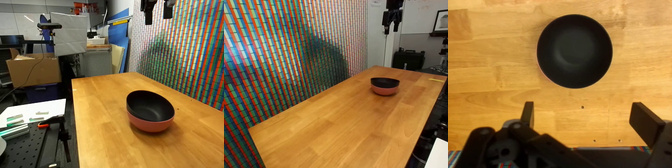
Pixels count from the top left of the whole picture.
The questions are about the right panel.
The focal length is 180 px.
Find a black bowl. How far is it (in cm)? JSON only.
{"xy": [574, 51], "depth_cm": 47.8}
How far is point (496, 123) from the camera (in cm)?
58.6
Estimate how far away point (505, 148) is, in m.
0.113
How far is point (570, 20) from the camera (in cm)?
41.1
